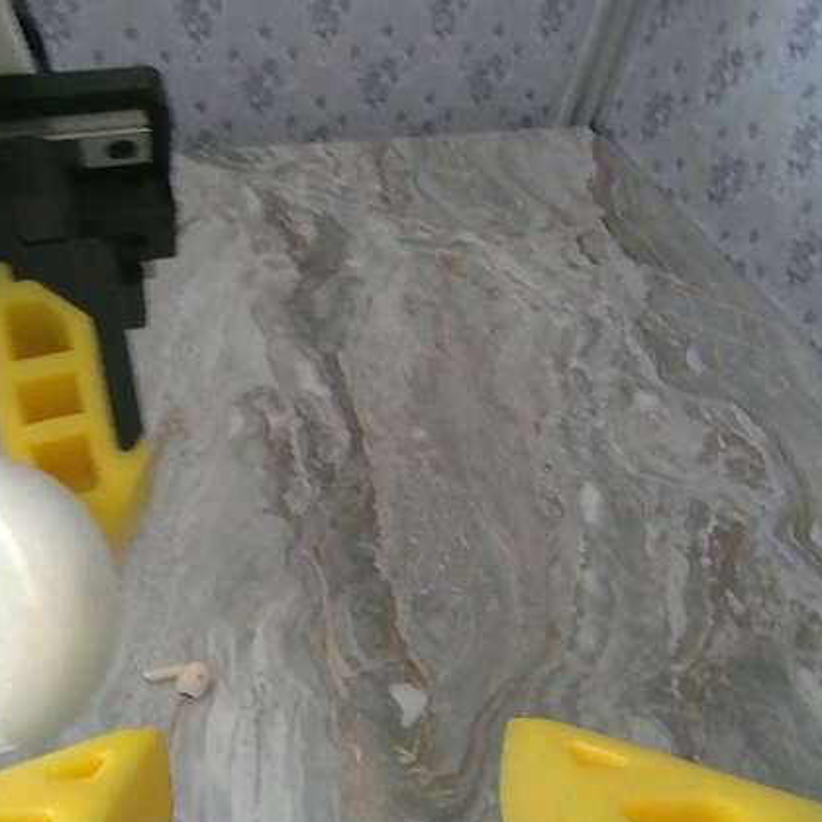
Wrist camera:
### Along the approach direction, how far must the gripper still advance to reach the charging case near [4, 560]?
2.3 centimetres in the pointing direction.

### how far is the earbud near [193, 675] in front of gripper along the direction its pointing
22.3 centimetres along the approach axis.

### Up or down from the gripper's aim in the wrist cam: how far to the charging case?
Around 1.4 centimetres up, I think.

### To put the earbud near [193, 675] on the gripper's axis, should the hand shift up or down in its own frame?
In gripper coordinates, pointing straight at the earbud near [193, 675] requires the gripper to move down.

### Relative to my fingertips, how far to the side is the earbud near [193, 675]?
For the earbud near [193, 675]: 6.5 centimetres to the left.

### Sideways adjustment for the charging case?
Looks like 4.7 centimetres to the left.

